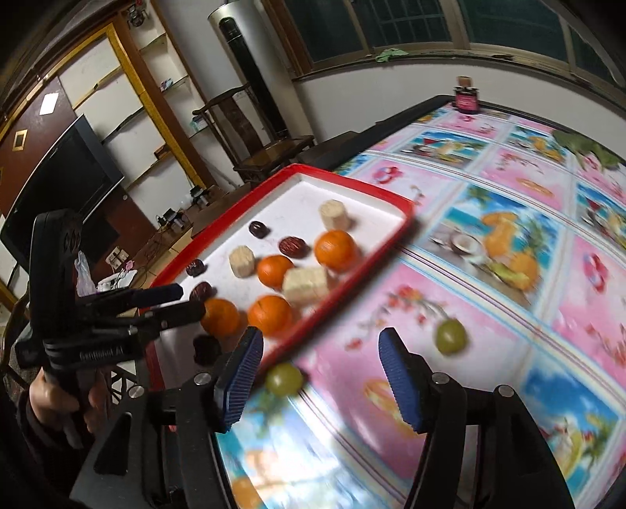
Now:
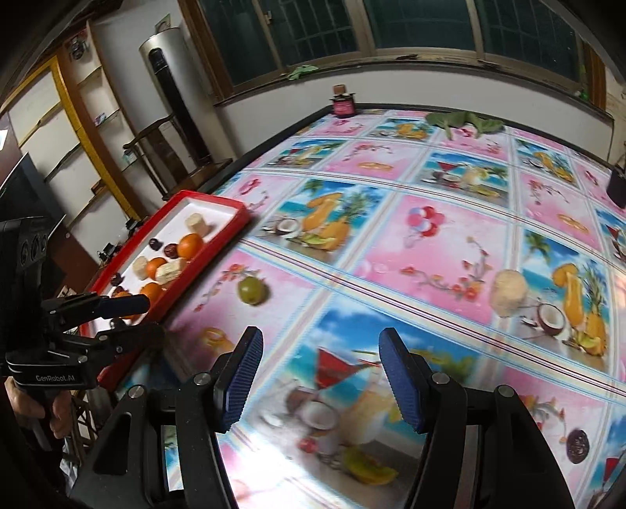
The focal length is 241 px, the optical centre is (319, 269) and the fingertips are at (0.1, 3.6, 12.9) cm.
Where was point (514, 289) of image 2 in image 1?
out of view
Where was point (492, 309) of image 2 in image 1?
out of view
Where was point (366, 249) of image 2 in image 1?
[559, 298]
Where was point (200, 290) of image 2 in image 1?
[352, 316]
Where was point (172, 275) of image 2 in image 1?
[313, 291]
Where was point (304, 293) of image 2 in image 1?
[508, 346]
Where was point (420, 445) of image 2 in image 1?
out of view
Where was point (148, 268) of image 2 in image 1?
[262, 269]
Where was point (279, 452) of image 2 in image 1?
out of view
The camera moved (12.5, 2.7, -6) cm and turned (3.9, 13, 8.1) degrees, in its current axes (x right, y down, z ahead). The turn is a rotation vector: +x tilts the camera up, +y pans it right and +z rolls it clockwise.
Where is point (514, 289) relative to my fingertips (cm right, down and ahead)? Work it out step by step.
Same point in image 1: out of view, so can't triangulate
Depth by eye ≈ 13.2 cm
Right of the camera ≈ 14.2 cm
Down from the camera ≈ 1.4 cm
From the fingertips = (right, down, depth) − fingertips = (14.2, 1.4, 13.2) − (0.1, 3.6, 12.9) = (14.1, -2.2, 0.3) cm
Between the fingers? no
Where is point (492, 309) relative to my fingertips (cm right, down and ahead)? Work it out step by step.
Same point in image 1: out of view, so can't triangulate
Depth by eye ≈ 15.1 cm
Right of the camera ≈ 13.5 cm
Down from the camera ≈ 3.1 cm
From the fingertips = (right, down, depth) − fingertips = (13.5, 3.1, 15.1) − (0.1, 3.6, 12.9) = (13.4, -0.5, 2.2) cm
Between the fingers? no
